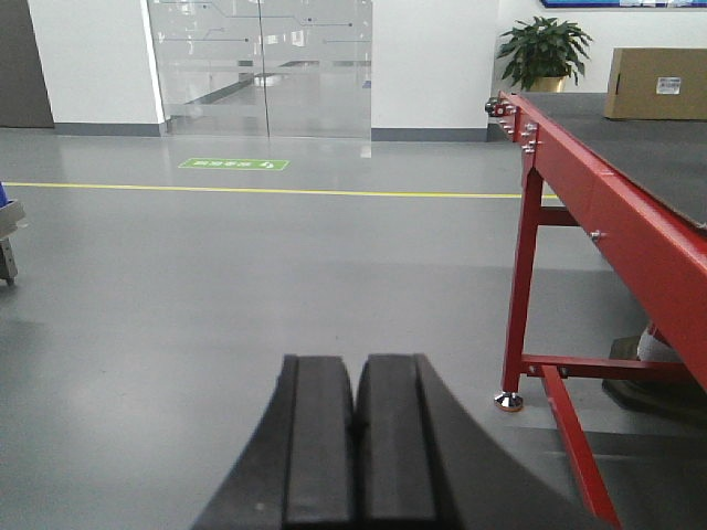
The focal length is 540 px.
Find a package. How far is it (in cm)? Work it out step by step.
Location: (656, 83)
Endpoints: (655, 119), (656, 49)
Apparent size = √((656 - 655)² + (119 - 49)²) = 70 px
True size ≈ 15.3 cm
Depth = focal length · true size / apparent size = 540 · 15.3 / 70 = 118.0 cm
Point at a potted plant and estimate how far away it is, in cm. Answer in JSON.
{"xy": [546, 49], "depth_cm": 417.9}
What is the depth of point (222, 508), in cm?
7.6
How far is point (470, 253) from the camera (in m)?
2.49
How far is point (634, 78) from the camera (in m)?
1.26
